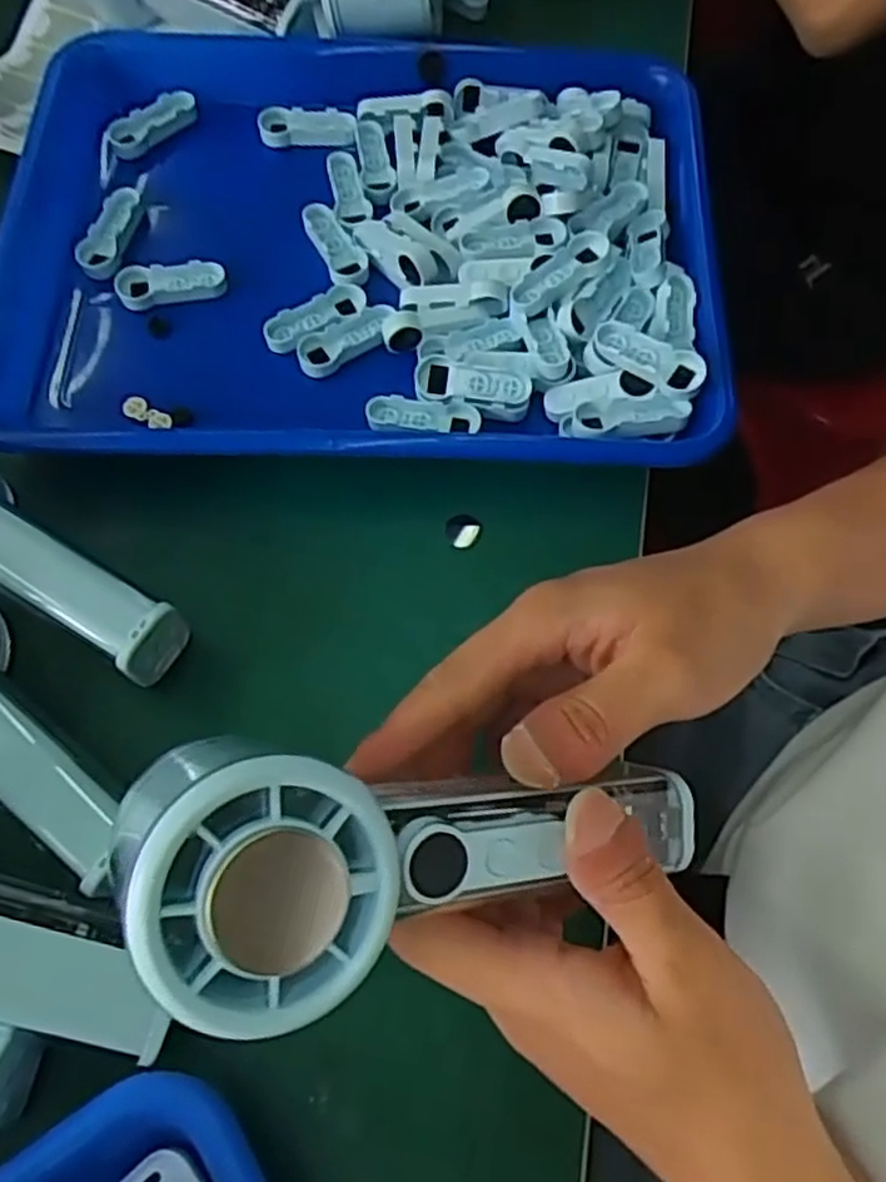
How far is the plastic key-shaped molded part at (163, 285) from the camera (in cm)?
38.9
